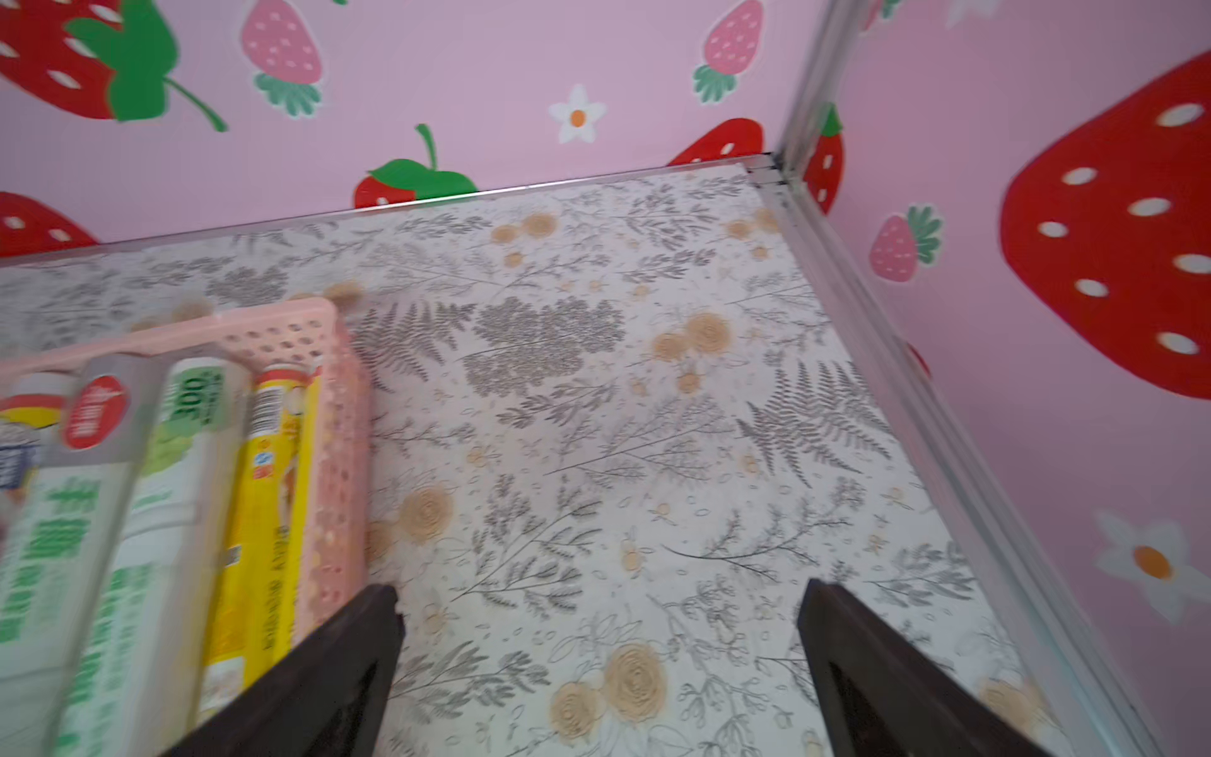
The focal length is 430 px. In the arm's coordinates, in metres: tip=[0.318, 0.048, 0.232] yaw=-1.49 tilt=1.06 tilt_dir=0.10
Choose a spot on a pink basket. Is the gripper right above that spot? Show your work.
Pink basket: pixel (292, 332)
Going straight down, the gripper lands at: (613, 660)
Gap right in the image ≈ -0.241 m
Gap up in the image ≈ 0.194 m
Image right, in the arm's axes = (cos(yaw), sin(yaw)) = (cos(-1.49), sin(-1.49)) = (0.081, -0.997)
Image up, in the arm's axes = (-sin(yaw), cos(yaw)) = (0.997, 0.081)
Move = gap right × image right + gap up × image up = -0.241 × (0.081, -0.997) + 0.194 × (0.997, 0.081) = (0.174, 0.256) m
Target = tip + move = (0.318, 0.048) + (0.174, 0.256) = (0.492, 0.304) m
Length of the move = √(0.174² + 0.256²) = 0.310 m
Lined up (within 0.02 m)? 0.310 ≥ 0.02, so no
